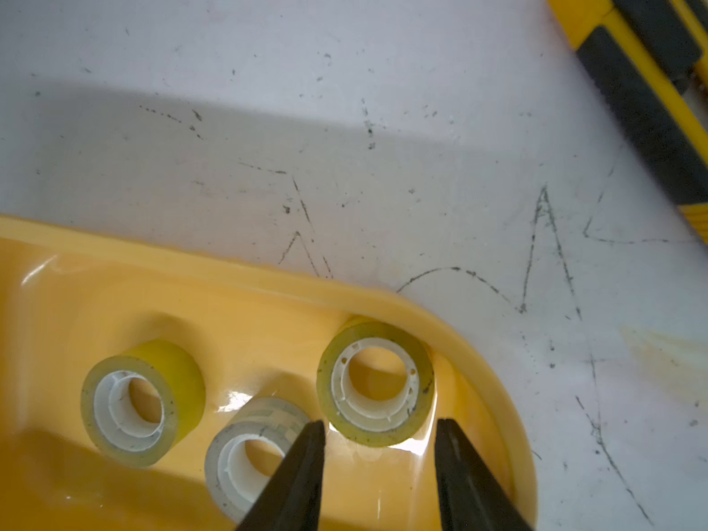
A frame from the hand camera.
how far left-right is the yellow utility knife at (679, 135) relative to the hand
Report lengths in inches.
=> 4.0 in right.
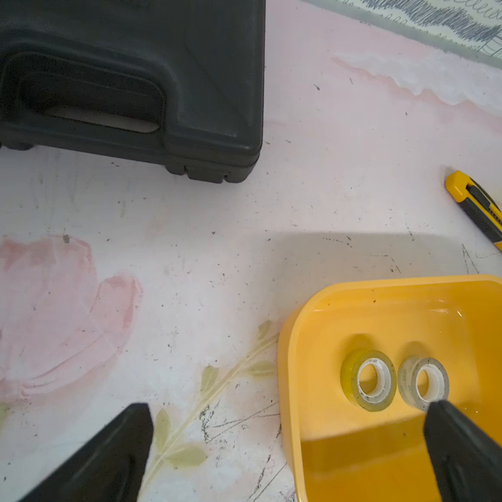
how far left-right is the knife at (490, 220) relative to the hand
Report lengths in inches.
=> 9.5 in right.
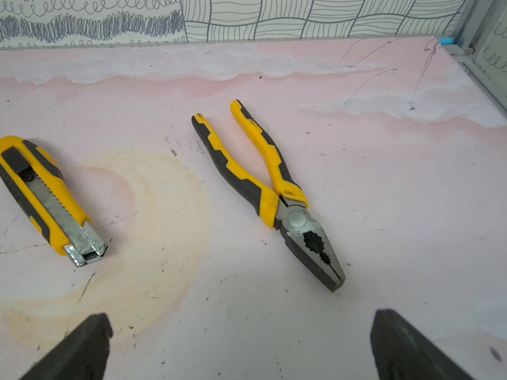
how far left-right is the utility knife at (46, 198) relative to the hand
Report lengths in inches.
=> 5.6 in left.
